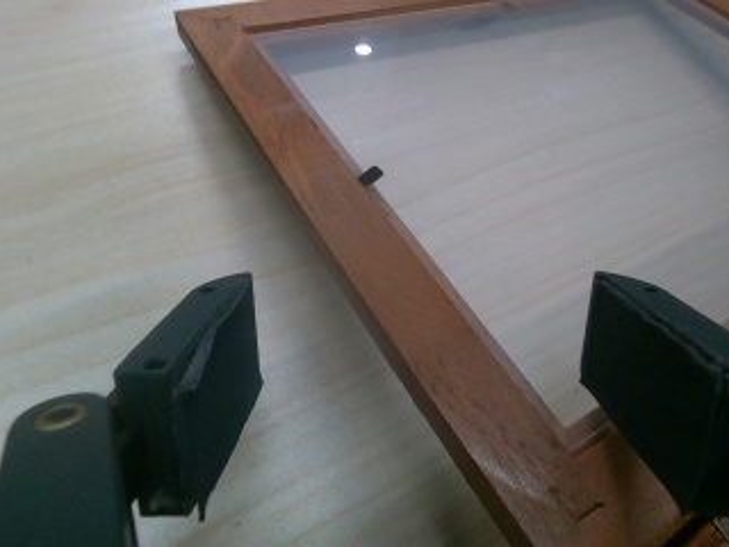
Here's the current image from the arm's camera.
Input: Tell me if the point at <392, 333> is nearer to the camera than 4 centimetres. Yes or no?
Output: No.
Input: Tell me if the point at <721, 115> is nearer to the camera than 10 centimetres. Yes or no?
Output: No.
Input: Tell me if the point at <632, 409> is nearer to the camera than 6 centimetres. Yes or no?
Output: No.
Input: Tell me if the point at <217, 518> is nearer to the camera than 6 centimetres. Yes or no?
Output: No.
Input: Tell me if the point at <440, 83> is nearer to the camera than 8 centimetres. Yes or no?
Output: No.
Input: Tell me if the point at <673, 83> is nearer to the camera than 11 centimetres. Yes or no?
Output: No.
